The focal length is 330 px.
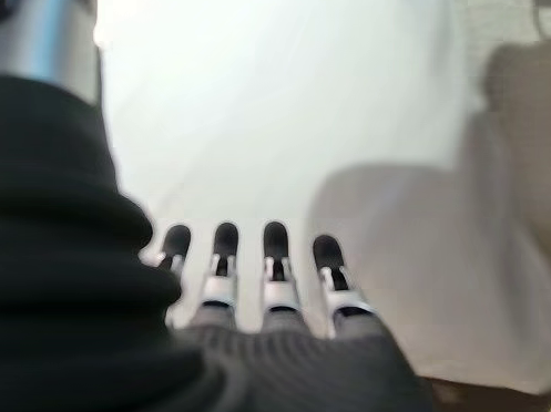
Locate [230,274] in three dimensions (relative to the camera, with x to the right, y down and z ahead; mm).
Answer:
(-18, 27, 130)

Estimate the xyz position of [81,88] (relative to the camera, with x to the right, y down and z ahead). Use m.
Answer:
(-0.042, -0.026, 0.067)

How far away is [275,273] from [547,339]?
303 millimetres

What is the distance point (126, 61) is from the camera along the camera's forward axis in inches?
25.53

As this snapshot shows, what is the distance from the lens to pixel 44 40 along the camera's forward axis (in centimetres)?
6.3

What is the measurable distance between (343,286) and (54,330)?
0.095m

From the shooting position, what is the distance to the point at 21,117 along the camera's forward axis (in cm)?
5.5

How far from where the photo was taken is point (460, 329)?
11.78 inches

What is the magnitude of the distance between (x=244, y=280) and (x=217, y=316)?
9.24 inches

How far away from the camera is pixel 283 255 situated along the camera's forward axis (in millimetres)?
139

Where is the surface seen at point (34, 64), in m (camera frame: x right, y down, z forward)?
(-0.049, -0.029, 0.060)

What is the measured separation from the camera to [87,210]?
0.056 meters

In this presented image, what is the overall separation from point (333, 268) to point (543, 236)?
295 mm

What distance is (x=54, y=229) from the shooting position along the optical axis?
0.174 feet

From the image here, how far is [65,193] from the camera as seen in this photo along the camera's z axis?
5.3cm

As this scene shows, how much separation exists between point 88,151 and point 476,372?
34.5 cm

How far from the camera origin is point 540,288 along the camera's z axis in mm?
314

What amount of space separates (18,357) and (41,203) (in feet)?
0.079
